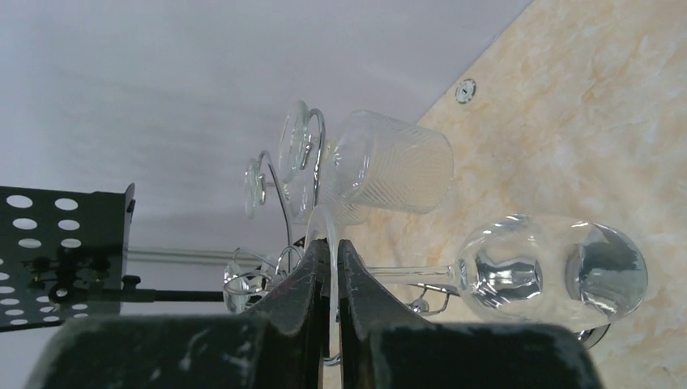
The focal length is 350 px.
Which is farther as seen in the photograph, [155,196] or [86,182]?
[155,196]

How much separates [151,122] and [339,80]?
321mm

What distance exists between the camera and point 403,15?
0.484 m

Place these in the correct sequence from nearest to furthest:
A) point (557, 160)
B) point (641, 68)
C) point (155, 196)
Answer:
point (641, 68)
point (557, 160)
point (155, 196)

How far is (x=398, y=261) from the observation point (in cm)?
65.3

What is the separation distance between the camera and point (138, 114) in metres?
0.563

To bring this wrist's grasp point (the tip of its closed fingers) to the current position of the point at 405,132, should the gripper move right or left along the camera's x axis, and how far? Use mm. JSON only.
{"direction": "right", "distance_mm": 48}

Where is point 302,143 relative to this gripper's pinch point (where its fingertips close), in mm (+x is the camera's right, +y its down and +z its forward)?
(-23, -55, 81)

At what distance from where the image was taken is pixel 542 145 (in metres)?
0.442

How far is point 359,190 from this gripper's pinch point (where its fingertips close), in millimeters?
96

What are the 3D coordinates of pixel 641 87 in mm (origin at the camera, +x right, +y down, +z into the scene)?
(308, -114, 358)

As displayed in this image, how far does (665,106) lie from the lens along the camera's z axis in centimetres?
33.8

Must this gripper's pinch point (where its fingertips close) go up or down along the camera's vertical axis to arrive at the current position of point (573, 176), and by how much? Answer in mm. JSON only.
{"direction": "up", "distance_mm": 44}

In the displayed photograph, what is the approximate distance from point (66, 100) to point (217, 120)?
0.704 ft

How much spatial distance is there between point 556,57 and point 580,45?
28 mm

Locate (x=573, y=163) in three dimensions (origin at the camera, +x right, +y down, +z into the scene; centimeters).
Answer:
(26.9, -3.9, 40.5)

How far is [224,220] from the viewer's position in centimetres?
87.5

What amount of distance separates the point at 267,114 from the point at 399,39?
9.82 inches

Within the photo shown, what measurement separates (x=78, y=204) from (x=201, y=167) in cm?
28.3

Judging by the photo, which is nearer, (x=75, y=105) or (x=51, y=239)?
(x=51, y=239)

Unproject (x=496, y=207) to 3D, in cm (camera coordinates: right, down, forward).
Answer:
(21.3, 1.4, 48.8)

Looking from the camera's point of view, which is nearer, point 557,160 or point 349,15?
point 557,160

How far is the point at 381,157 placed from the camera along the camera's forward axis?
236 millimetres

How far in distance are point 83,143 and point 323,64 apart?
433 millimetres

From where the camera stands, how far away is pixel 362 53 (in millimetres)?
526

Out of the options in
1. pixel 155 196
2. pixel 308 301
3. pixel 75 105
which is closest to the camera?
pixel 308 301

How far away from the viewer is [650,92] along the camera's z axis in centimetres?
35.1
